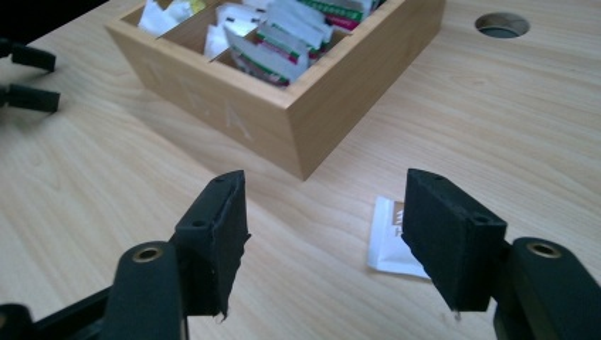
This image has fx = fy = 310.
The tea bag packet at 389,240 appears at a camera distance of 0.19m.
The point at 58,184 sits 0.27m from the camera.
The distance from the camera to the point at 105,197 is 0.25m.
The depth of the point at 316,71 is 0.19m.
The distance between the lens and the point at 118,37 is 0.28m.
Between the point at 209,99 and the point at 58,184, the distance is 0.16m.
